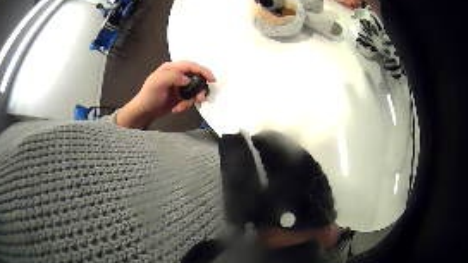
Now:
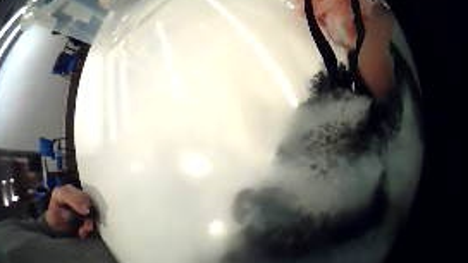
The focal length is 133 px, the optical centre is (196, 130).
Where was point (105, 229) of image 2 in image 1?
[208, 94]
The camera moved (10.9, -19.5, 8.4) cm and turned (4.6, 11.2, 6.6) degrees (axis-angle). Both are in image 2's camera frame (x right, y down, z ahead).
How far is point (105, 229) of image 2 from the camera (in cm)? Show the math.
Match in image 1: (208, 94)
Lens distortion: too large to triangulate
Estimated depth ≈ 14.7 cm
